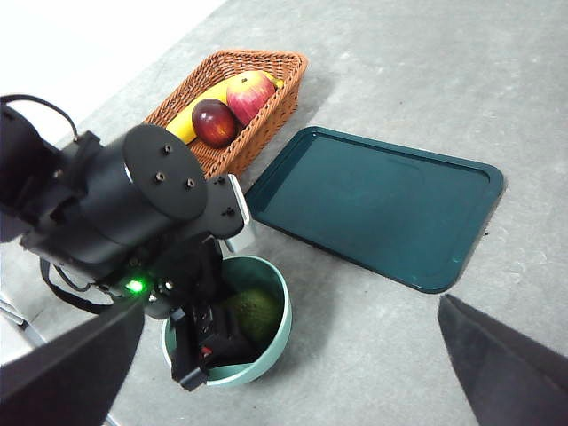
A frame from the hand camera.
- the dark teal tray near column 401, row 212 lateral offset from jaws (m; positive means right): +0.117
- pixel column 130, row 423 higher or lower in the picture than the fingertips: lower
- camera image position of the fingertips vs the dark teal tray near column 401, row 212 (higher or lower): lower
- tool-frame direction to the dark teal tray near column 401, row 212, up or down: down
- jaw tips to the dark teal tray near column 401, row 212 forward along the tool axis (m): 0.291
